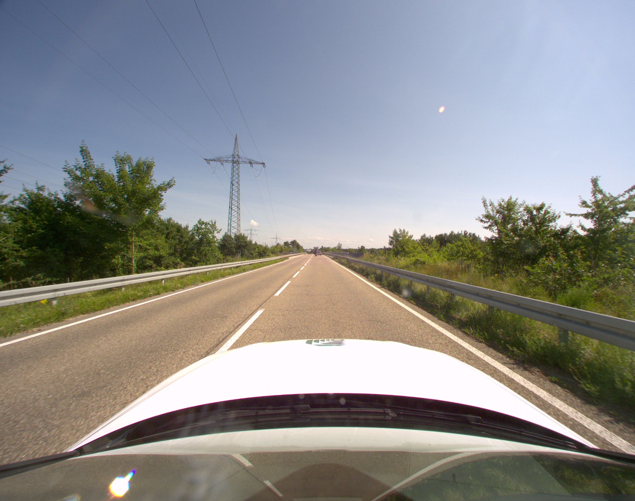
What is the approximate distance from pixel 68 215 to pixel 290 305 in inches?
550

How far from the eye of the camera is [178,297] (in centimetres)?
815

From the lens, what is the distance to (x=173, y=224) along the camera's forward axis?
27523 mm

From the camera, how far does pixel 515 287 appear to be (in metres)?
8.27

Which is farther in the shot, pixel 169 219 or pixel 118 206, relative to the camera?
pixel 169 219

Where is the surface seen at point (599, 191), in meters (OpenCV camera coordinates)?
(10.95, -2.25, 9.37)

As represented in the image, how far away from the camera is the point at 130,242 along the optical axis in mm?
15620

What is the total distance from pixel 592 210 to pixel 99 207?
82.9 ft

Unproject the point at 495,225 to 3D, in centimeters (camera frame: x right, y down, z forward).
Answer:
(1014, -137, 1388)

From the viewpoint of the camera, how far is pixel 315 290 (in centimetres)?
914

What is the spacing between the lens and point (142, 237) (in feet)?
58.3

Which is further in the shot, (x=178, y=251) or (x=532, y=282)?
(x=178, y=251)

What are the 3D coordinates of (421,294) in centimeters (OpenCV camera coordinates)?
(292, 132, 699)

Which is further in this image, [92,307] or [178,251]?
[178,251]

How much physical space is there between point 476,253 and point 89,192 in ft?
81.3

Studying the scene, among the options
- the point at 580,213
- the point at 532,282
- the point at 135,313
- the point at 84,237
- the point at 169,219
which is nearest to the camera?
the point at 135,313

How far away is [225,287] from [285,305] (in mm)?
4943

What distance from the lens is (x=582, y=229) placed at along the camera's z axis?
1064 cm

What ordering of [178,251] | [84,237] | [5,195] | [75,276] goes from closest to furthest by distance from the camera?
[5,195] → [84,237] → [75,276] → [178,251]

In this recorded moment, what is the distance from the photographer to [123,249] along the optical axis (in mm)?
14609

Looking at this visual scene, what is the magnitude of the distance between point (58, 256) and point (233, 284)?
1070 centimetres

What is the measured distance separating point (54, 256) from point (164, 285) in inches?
379

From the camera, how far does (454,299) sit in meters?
5.77
